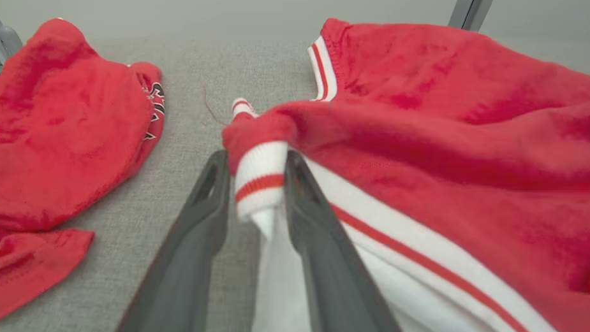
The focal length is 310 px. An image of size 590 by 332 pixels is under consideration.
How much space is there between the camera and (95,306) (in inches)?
5.55

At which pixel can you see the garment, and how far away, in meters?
[465, 127], 0.163 meters

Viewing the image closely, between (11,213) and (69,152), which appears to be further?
(69,152)

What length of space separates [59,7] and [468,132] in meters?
0.797

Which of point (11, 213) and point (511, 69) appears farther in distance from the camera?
point (511, 69)

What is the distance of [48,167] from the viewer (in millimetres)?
178

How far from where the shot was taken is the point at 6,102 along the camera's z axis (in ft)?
0.656

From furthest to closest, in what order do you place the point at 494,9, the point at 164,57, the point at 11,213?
the point at 494,9 > the point at 164,57 > the point at 11,213

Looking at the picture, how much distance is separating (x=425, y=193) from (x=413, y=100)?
3.12 inches

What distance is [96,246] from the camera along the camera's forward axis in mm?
159

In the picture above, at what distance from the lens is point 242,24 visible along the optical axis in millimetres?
615

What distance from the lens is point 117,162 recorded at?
174 millimetres

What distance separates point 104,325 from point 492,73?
0.263 metres

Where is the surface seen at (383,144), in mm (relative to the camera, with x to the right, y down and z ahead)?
(43, -11, 157)

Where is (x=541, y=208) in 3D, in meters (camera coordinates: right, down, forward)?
(0.115, 0.020, 0.155)

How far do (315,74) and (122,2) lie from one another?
56.5 centimetres

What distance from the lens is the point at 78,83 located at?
0.761ft

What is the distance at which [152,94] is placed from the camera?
0.229 m
